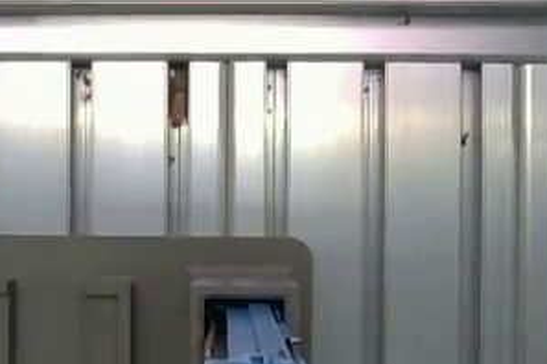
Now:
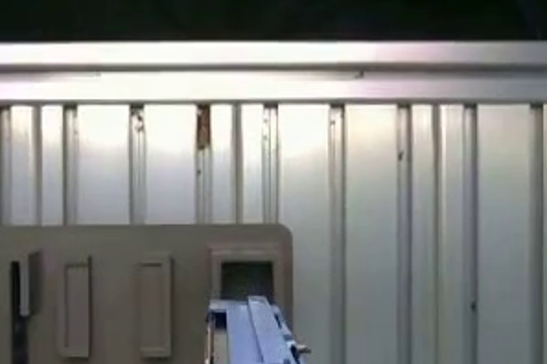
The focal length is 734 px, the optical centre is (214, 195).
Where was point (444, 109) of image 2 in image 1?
[530, 71]
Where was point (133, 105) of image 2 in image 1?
[76, 62]
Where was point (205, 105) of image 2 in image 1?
[181, 62]
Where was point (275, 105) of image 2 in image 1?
[283, 63]
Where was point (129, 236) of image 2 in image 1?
[70, 252]
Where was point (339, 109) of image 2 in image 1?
[377, 69]
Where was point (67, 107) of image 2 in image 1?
out of view
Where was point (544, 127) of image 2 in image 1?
out of view
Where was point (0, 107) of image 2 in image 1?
out of view
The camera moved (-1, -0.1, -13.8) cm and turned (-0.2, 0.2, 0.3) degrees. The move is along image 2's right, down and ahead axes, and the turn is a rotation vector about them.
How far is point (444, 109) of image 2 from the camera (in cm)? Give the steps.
Same point in image 1: (530, 71)
Lens distortion: small
With the camera's turn undone = (530, 71) rotated by (0.2, -0.2, -0.3) degrees = (526, 67)
Shift in x = 526 - 444 = 82 px
Pixels from centre = 526 - 214 = 312 px
Depth = (focal length * move right - pixels from centre * move ahead) / shift = (734 * (-1) - 312 * (-13.8)) / 82 = (-734 - (-4305.6)) / 82 = 3571.6 / 82 = 43.6 cm
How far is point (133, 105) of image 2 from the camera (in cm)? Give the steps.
Same point in image 1: (76, 62)
Lens distortion: small
With the camera's turn undone = (76, 62) rotated by (0.2, -0.2, -0.3) degrees = (73, 60)
Shift in x = 73 - 133 = -60 px
Pixels from centre = 73 - 214 = -141 px
Depth = (focal length * move right - pixels from centre * move ahead) / shift = (734 * (-1) - (-141) * (-13.8)) / (-60) = (-734 - 1945.8) / (-60) = -2679.8 / (-60) = 44.7 cm
